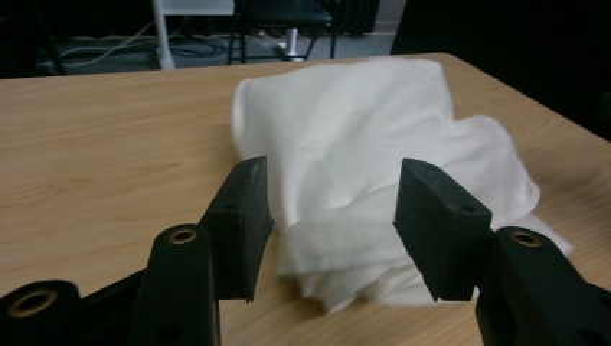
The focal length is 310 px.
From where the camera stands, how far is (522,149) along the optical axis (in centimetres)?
39.6

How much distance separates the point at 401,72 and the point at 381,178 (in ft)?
0.414

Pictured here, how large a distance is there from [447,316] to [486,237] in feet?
0.570

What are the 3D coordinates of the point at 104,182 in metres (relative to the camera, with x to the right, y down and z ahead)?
(-0.171, 0.008, 0.264)

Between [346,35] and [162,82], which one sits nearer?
[162,82]

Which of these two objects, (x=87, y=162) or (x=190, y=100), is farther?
(x=190, y=100)

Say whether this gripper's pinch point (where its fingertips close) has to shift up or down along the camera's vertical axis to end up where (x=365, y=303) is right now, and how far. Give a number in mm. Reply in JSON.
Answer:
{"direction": "down", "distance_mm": 82}

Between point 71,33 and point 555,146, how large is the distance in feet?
7.648

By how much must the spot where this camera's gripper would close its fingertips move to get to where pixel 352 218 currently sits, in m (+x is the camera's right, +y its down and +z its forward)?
(0.020, 0.021, 0.087)

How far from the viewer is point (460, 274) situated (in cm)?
7.5

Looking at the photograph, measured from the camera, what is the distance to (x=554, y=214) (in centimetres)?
30.8

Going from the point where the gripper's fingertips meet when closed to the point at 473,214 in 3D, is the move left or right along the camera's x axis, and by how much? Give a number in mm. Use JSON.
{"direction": "right", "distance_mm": 28}

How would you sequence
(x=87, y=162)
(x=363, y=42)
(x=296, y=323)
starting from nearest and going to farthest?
(x=296, y=323)
(x=87, y=162)
(x=363, y=42)

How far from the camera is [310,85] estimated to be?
0.906 ft

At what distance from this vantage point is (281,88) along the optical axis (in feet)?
0.901

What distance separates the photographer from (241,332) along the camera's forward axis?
0.622ft

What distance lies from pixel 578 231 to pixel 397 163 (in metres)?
0.208

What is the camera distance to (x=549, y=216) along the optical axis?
0.997ft

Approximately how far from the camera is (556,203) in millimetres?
321

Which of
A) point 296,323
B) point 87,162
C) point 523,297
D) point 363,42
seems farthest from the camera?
point 363,42

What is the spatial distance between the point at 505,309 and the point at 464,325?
17.6cm

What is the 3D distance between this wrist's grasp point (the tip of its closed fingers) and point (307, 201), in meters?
0.105

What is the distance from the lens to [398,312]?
0.212m

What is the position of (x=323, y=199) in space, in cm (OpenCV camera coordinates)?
(1.2, 1.8, 21.5)

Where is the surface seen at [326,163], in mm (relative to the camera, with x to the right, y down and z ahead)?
(15, -7, 233)

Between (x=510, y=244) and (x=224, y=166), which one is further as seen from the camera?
(x=224, y=166)

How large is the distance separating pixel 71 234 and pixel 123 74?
26.4 centimetres
